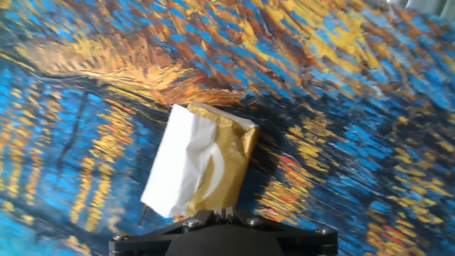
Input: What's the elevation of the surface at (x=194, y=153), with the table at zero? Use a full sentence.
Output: The surface at (x=194, y=153) is 7.2 centimeters above the table.
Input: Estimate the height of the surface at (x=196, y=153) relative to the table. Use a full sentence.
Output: Relative to the table, the height of the surface at (x=196, y=153) is 7.0 centimeters.
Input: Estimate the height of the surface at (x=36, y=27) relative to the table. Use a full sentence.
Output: Relative to the table, the height of the surface at (x=36, y=27) is 0.0 centimeters.
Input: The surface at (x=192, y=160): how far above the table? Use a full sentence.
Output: Relative to the table, the height of the surface at (x=192, y=160) is 7.2 centimeters.
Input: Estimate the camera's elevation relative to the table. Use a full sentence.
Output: The camera is 41.8 centimeters above the table.
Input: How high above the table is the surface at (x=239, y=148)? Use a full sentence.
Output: The surface at (x=239, y=148) is 4.9 centimeters above the table.
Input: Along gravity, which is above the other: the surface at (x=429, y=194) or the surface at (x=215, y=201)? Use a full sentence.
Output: Of the surface at (x=429, y=194) and the surface at (x=215, y=201), the surface at (x=215, y=201) is higher.
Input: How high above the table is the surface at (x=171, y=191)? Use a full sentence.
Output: The surface at (x=171, y=191) is 7.1 centimeters above the table.
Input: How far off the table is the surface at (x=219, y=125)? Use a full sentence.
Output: Relative to the table, the height of the surface at (x=219, y=125) is 5.6 centimeters.
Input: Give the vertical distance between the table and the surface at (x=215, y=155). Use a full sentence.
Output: Relative to the table, the height of the surface at (x=215, y=155) is 5.9 centimeters.
